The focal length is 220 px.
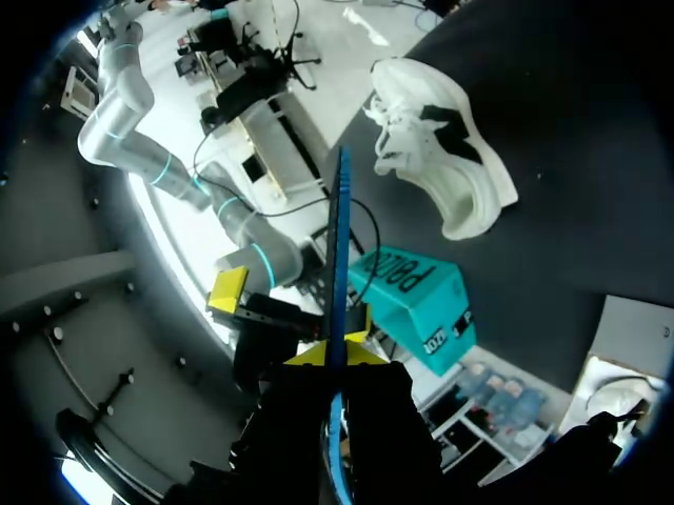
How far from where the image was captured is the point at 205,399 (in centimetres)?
237.8

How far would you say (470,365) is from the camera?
7.555 feet

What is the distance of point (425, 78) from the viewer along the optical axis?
0.649 feet

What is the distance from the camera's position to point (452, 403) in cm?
214.3

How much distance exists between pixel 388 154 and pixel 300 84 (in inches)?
97.78

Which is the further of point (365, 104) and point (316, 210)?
point (316, 210)

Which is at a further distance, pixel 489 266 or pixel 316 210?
pixel 316 210

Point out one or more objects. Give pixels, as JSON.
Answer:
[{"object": "insole", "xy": [339, 242]}]

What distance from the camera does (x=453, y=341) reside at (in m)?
0.48

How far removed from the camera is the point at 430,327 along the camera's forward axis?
445 mm

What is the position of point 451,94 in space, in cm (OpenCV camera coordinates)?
(14.3, -20.8, 19.7)

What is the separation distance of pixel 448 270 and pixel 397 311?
45.4cm

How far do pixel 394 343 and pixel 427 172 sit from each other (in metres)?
3.82

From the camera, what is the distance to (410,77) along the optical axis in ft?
0.68

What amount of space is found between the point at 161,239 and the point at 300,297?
7.056ft

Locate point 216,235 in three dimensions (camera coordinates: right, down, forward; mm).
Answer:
(-1733, -331, 2834)

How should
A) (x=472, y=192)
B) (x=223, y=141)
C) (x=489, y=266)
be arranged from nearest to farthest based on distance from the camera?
(x=472, y=192), (x=489, y=266), (x=223, y=141)

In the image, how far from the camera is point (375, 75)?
24.0 centimetres
